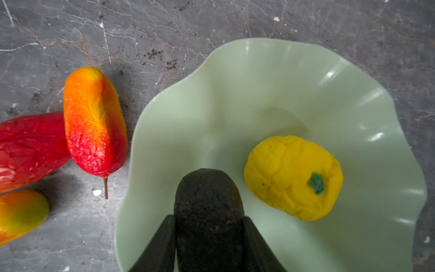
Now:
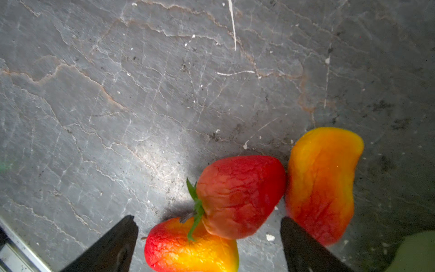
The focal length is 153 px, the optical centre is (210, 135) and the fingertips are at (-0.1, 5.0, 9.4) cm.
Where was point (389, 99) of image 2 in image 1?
[157, 47]
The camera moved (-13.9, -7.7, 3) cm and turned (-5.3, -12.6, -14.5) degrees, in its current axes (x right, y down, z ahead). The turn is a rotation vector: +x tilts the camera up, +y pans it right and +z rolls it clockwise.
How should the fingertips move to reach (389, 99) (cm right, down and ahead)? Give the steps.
In image 1: (157, 47)
Lens distortion: small
Corrected for the turn = (157, 47) rotated by (5.3, 12.6, 14.5) degrees = (216, 24)
Shift in x = 216 − 389 = -173 px
Pixels from centre = 216 − 210 = 6 px
Depth = (focal length × move right − pixels from centre × move ahead) / shift = (153 × (-13.9) − 6 × 3) / (-173) = (-2126.7 − 18) / (-173) = -2144.7 / (-173) = 12.4 cm
Right of the camera = (x − centre x) × depth / focal length = (389 − 210) × 12.4 / 153 = 14.5 cm
Down from the camera = (y − centre y) × depth / focal length = (99 − 135) × 12.4 / 153 = -2.9 cm
From the fingertips = (right, down, depth) − fingertips = (14.5, -2.9, 12.4) − (-0.1, 5.0, 9.4) = (14.6, -7.9, 3.0) cm
Between the fingers? no
